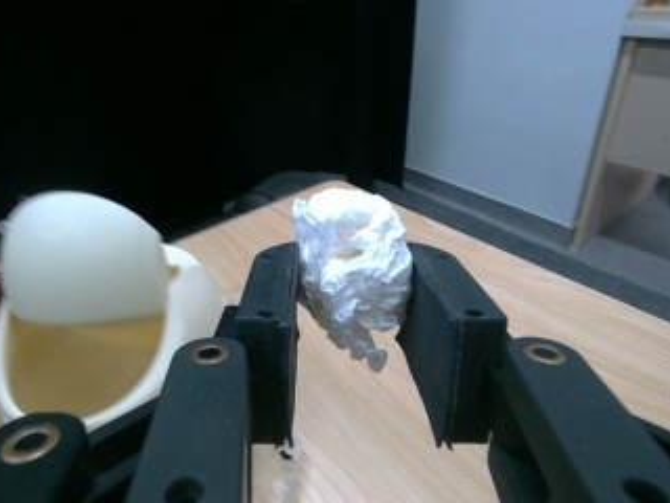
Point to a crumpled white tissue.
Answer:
(352, 269)

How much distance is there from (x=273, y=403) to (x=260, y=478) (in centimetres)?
29.7

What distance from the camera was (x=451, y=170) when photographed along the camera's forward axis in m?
1.871

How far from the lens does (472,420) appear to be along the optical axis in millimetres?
79

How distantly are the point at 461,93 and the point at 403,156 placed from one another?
31.3cm

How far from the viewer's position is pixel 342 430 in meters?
0.367

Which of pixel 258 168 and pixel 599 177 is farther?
pixel 258 168

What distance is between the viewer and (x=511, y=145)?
163.0 centimetres

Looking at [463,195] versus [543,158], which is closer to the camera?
[543,158]

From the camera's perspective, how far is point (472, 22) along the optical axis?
61.19 inches

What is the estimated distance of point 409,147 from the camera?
1985 millimetres

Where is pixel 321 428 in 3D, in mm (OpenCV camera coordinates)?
(-11, 144, 369)

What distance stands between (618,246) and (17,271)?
1.779 m

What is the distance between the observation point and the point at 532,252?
5.252 ft

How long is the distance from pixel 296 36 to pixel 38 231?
1.514 meters

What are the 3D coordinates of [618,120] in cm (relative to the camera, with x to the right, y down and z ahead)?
(82.6, -38.2, 135.9)

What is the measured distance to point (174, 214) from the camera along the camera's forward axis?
1507 millimetres

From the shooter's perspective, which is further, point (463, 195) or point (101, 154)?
point (463, 195)
